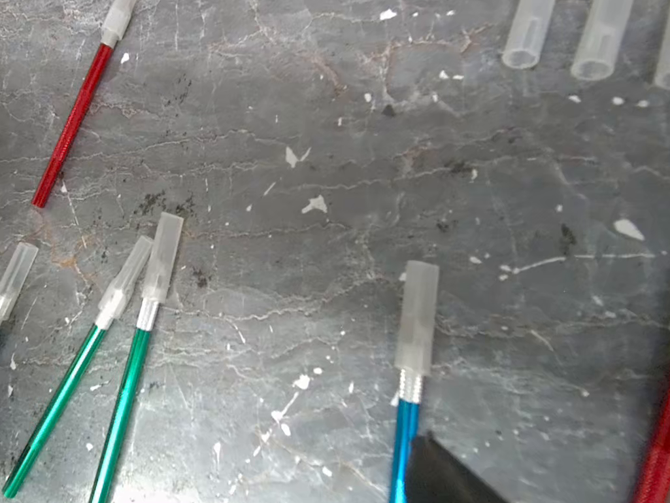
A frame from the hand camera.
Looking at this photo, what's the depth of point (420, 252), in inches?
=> 8 inches
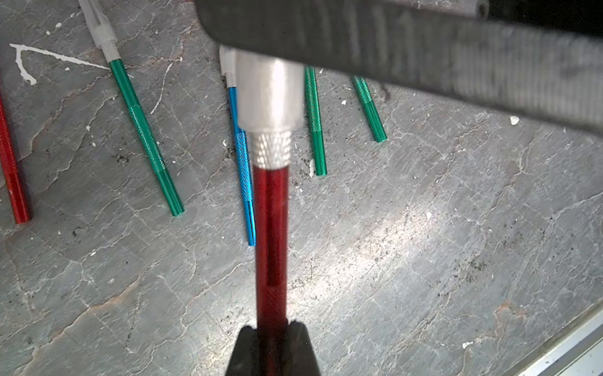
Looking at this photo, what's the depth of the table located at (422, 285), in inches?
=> 10 inches
